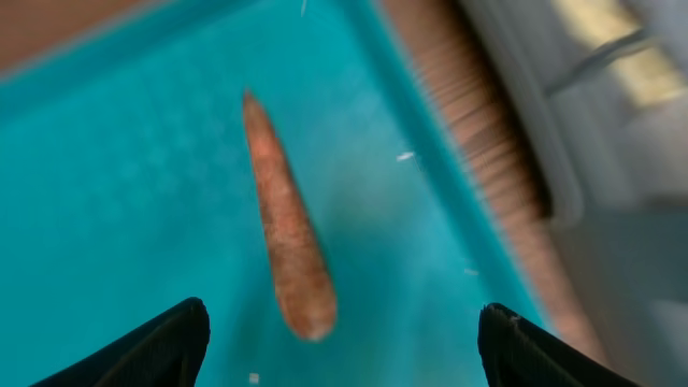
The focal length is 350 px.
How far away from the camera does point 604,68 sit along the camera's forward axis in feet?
0.388

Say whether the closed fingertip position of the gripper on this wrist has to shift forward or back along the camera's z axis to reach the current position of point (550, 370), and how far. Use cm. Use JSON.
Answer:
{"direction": "back", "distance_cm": 3.0}

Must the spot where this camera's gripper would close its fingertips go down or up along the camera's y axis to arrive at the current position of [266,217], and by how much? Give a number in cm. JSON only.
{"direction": "up", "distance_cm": 2.3}

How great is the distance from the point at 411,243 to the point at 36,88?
228 millimetres

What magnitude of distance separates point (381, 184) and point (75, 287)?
176 millimetres

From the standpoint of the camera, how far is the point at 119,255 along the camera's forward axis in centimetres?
19.0

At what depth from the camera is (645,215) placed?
0.118 meters

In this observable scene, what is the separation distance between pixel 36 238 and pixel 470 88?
25.6cm

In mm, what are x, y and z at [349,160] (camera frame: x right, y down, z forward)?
(3, -18, 187)

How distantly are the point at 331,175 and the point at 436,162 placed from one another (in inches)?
2.17

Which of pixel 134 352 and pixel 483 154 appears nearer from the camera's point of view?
pixel 134 352

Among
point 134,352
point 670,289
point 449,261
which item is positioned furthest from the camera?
point 449,261

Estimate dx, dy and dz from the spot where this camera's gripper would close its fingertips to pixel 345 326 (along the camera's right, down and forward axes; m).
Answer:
(0.001, 0.033, 0.082)

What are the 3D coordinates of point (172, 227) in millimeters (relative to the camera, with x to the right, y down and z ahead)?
(-94, 18, 190)

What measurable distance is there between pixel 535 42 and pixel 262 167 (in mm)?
130

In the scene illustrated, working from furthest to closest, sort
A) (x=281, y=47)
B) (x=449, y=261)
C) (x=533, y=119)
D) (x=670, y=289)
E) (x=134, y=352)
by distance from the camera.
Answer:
(x=281, y=47) → (x=449, y=261) → (x=533, y=119) → (x=670, y=289) → (x=134, y=352)

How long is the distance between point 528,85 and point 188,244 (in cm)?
18.4

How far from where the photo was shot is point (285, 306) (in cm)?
15.8

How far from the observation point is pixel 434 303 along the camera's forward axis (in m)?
0.175

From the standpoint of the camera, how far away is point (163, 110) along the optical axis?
198 mm

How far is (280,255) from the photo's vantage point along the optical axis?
0.524 feet

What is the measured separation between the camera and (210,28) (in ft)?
0.663

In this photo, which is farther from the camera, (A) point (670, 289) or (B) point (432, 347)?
(B) point (432, 347)

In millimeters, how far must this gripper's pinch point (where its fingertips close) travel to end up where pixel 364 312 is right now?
87

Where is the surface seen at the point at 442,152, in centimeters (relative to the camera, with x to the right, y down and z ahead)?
(4.9, -2.1, 17.5)

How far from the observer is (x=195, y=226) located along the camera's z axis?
0.619ft

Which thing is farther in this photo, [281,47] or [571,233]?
[281,47]
